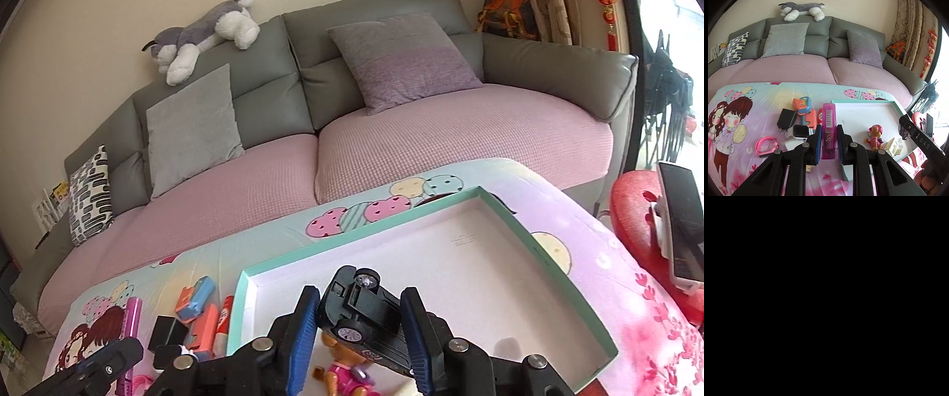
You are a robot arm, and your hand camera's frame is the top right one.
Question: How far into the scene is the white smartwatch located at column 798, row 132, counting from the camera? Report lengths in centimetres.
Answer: 18.2cm

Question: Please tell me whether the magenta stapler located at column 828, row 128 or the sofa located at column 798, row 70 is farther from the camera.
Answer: the sofa

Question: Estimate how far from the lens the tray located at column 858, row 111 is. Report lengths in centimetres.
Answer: 30.4cm

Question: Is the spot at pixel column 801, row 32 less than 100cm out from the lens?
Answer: yes

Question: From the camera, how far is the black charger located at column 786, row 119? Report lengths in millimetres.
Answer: 218mm

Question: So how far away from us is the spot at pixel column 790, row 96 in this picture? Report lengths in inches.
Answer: 12.2in

